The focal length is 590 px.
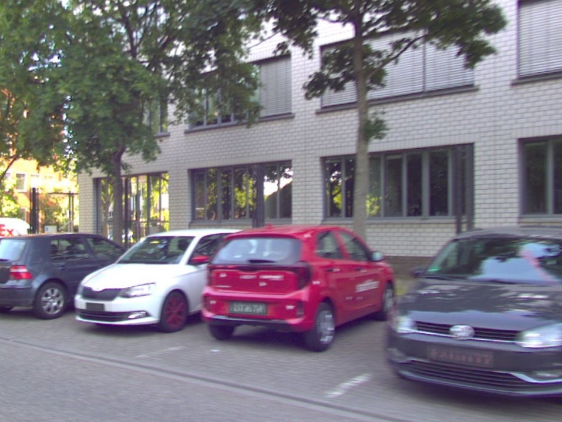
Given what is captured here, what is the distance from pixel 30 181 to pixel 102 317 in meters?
55.4

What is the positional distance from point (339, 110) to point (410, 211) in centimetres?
486

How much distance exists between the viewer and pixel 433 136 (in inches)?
693

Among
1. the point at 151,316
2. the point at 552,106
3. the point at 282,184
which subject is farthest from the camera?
the point at 282,184

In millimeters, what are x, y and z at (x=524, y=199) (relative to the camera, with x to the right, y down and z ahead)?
(6154, -278, 16580)

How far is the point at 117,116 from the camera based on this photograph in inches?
477

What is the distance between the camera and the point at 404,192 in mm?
18183

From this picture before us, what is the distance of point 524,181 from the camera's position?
16614 mm

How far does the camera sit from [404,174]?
18173 mm

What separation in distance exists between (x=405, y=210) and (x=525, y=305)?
13.0 meters

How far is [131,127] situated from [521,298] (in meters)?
8.78

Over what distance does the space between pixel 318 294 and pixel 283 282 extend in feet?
1.40

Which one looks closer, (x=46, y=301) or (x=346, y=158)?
(x=46, y=301)

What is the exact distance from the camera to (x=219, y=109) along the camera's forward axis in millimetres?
18100

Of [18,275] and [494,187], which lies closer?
[18,275]

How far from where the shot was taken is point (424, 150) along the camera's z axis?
58.2ft

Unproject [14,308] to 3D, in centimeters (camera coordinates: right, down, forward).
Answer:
(-434, 154, 896)

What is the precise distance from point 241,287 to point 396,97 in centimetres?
1249

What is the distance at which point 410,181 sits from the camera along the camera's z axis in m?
22.0

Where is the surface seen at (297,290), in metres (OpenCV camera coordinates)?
(0.17, 0.90, 6.89)

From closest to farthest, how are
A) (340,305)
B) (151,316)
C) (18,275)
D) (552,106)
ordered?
(340,305) → (151,316) → (18,275) → (552,106)

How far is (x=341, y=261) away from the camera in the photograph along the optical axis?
26.1ft
